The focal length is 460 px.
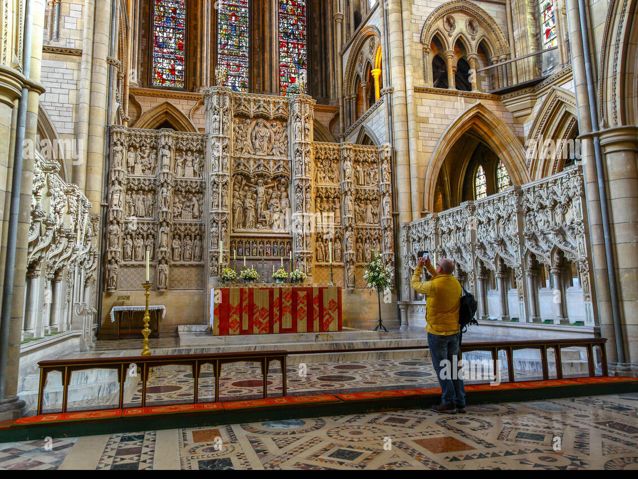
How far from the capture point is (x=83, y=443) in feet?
13.3

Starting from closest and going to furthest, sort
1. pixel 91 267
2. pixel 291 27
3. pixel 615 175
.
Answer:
pixel 615 175 < pixel 91 267 < pixel 291 27

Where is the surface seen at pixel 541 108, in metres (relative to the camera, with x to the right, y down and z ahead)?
(7.50, -4.43, 16.09)

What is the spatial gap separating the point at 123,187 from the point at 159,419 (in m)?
10.8

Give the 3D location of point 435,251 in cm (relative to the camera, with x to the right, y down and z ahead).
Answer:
(334, 36, 1348)

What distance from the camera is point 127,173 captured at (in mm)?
14086

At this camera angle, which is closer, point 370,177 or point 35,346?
point 35,346

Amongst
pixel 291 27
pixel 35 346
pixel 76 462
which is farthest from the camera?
pixel 291 27

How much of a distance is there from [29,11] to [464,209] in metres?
10.1

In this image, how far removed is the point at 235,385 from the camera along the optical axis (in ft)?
22.1

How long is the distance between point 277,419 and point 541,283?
761 cm

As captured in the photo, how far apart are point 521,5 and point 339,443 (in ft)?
59.7

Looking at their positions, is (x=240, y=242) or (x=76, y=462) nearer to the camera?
(x=76, y=462)

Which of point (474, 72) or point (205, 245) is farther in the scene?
point (474, 72)

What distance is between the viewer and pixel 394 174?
16.1m

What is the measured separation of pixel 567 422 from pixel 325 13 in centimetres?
2284

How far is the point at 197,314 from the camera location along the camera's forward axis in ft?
45.8

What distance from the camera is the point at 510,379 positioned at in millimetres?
6146

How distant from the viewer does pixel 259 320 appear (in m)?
10.7

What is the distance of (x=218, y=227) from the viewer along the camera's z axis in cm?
1415

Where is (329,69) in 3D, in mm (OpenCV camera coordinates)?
(496, -8065, 22345)

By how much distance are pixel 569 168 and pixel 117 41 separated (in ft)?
43.8

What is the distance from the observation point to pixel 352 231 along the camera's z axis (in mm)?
15573
